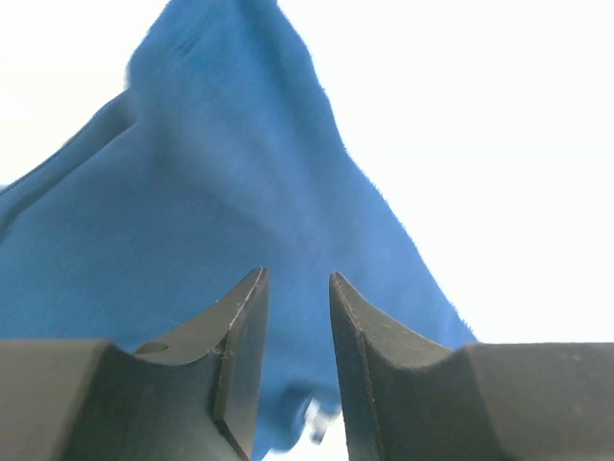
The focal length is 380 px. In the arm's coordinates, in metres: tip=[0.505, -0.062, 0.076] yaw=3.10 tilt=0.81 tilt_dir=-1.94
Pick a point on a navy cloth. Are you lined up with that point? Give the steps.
Navy cloth: at (214, 173)
Going straight down, the gripper lands at: (272, 262)
Error right in the picture ≈ -0.028 m
Error up in the picture ≈ 0.043 m
Picture right, in the arm's axes = (cos(yaw), sin(yaw)) = (cos(3.10), sin(3.10)) = (-0.999, 0.042)
Picture up, in the arm's axes = (-sin(yaw), cos(yaw)) = (-0.042, -0.999)
Move = error right × picture right + error up × picture up = -0.028 × (-0.999, 0.042) + 0.043 × (-0.042, -0.999) = (0.026, -0.044) m
Target = tip + move = (0.505, -0.062) + (0.026, -0.044) = (0.531, -0.106) m
Length of the move = √(0.026² + (-0.044)²) = 0.051 m
Lined up (within 0.02 m)? 0.051 ≥ 0.02, so no
